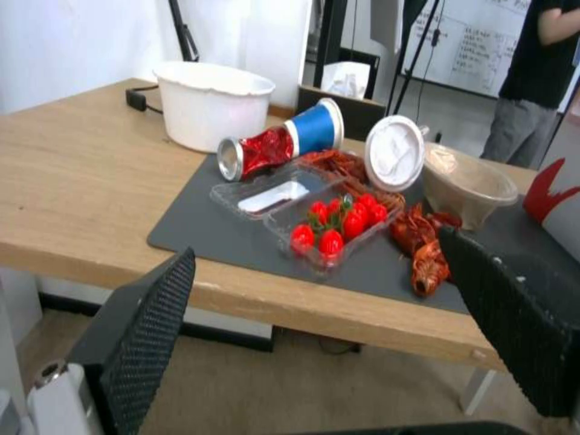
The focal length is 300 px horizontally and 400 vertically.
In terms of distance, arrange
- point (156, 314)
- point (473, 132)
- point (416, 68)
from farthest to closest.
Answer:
point (473, 132), point (416, 68), point (156, 314)

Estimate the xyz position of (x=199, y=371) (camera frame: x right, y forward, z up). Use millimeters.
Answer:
(-336, 1044, -391)

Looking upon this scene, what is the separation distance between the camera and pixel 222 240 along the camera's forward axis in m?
0.323

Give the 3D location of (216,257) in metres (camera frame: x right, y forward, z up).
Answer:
(-0.078, 0.299, -0.024)

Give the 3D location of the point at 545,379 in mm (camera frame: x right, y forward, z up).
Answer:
(60, 70, -27)

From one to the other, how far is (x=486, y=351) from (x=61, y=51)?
1074 millimetres

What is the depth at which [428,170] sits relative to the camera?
1.437 ft

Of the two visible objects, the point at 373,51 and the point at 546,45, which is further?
the point at 373,51

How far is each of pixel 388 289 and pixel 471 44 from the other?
265.5 centimetres

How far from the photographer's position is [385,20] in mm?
1263

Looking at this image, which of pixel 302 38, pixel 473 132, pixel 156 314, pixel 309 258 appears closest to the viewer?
pixel 156 314

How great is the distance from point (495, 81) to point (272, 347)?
2493mm

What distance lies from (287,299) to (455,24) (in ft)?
8.756

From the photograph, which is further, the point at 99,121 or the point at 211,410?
the point at 211,410

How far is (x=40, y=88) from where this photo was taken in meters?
0.829

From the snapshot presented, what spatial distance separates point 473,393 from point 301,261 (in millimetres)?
1140

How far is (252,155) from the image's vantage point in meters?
0.427

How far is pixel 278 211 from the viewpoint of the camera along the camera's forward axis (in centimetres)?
34.4

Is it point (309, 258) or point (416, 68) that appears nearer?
point (309, 258)

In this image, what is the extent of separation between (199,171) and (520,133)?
2032 millimetres

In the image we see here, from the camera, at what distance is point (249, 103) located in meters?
0.478

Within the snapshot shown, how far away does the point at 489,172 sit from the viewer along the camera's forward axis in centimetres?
48.9

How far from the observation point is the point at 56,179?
13.92 inches
